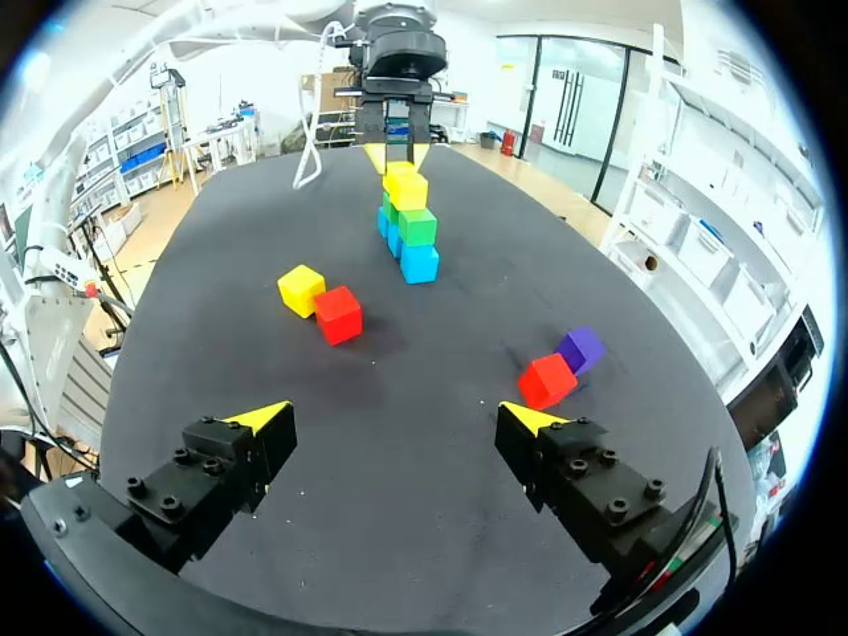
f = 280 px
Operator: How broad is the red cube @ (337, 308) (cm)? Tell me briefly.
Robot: The red cube @ (337, 308) measures 3cm across.
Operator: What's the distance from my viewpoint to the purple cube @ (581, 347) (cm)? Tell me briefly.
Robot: From the lens, the purple cube @ (581, 347) is about 20cm away.
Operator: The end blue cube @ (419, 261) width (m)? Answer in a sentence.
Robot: A grasp on the end blue cube @ (419, 261) requires a jaw opening of about 0.04m.
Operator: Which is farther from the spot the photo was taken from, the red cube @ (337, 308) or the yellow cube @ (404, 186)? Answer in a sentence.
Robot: In terms of distance to the camera, between the red cube @ (337, 308) and the yellow cube @ (404, 186) the larger belongs to the yellow cube.
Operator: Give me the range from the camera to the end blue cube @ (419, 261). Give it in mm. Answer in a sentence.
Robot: Relative to the camera, the end blue cube @ (419, 261) sits at a depth of 265mm.
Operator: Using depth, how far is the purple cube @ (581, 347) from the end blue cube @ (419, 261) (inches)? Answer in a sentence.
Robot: Between the purple cube @ (581, 347) and the end blue cube @ (419, 261), the distance is 7in.
